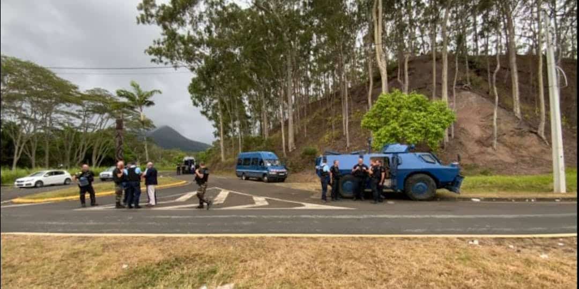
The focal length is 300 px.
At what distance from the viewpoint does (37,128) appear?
31.7 metres

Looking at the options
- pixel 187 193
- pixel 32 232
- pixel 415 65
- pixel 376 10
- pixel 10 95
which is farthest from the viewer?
pixel 415 65

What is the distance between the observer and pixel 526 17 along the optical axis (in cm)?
2322

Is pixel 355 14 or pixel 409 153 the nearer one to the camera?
pixel 409 153

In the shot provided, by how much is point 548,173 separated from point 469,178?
21.6ft

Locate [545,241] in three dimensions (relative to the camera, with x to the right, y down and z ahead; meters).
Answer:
(4.74, 1.79, 5.48)

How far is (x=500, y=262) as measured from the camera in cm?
418

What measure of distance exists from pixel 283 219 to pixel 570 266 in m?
5.32

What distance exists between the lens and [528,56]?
37812 millimetres

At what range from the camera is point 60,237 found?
5.84m

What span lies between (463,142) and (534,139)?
511 centimetres

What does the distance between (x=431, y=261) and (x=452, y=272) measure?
380 mm

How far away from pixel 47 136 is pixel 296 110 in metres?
29.9

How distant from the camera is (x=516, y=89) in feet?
77.9

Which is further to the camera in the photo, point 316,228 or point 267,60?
point 267,60

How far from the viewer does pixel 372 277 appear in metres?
3.75

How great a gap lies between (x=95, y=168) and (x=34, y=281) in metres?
42.9

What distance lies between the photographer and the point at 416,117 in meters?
17.9

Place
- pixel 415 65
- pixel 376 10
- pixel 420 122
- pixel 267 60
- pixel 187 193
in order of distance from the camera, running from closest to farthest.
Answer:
pixel 187 193 < pixel 420 122 < pixel 376 10 < pixel 267 60 < pixel 415 65

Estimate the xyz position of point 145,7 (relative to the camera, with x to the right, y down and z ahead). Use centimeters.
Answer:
(-1337, -1270, 2739)

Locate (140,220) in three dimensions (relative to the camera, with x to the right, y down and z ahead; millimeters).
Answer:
(-3922, 1993, 7805)

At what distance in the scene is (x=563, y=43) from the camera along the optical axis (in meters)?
30.0

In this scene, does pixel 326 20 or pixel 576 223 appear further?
pixel 326 20
